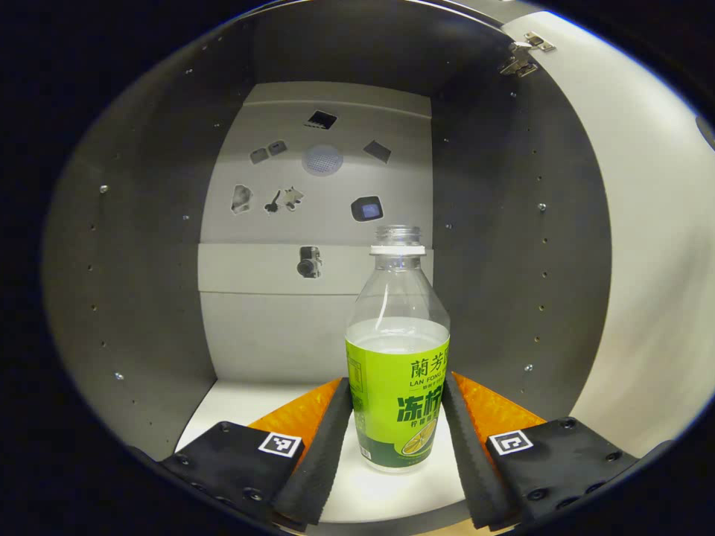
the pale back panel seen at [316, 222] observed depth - 332mm.
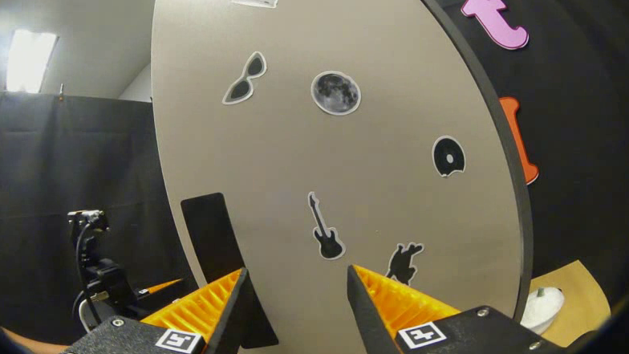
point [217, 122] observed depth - 160mm.
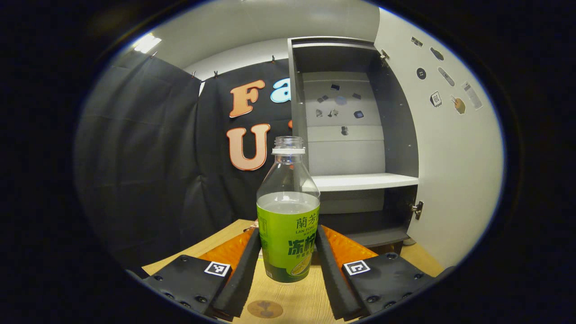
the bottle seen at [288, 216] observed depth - 106mm.
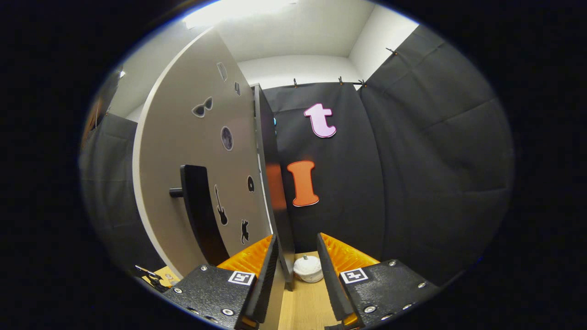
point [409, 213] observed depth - 748mm.
